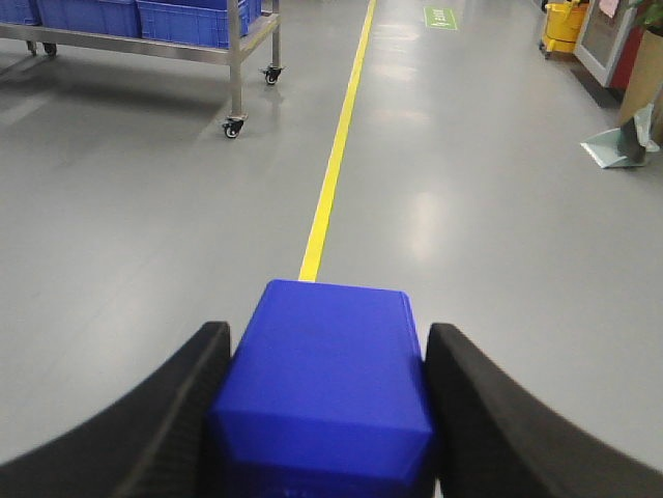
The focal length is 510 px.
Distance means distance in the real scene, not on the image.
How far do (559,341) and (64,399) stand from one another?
1327 mm

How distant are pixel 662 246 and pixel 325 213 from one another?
1.261m

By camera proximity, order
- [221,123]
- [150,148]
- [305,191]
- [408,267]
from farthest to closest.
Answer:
1. [221,123]
2. [150,148]
3. [305,191]
4. [408,267]

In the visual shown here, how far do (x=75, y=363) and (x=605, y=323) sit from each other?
151.1 centimetres

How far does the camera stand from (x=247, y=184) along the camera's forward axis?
207.6 centimetres

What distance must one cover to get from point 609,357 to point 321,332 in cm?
157.2

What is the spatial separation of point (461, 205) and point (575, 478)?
205.2 centimetres

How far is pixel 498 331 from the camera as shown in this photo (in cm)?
151.6

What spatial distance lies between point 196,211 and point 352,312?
181.4 cm

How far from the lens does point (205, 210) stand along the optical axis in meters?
1.910

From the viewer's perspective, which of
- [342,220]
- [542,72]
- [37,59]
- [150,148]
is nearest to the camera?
[342,220]

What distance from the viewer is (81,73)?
2.890 metres

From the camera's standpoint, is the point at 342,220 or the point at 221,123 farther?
the point at 221,123

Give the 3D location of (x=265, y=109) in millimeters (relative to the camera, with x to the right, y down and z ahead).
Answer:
(-339, -635, 2671)

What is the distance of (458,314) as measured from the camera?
155.9 centimetres

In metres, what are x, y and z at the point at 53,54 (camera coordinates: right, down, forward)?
(-1.659, -1.059, 3.095)

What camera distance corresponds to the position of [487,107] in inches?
114.82

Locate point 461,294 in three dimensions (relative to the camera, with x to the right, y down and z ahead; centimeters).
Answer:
(41.5, 19.9, 163.3)

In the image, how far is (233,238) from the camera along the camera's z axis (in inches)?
70.27

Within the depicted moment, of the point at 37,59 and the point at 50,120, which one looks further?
the point at 37,59

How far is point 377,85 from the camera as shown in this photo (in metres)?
3.072

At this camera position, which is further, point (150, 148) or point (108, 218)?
point (150, 148)

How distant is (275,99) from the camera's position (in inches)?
109.90
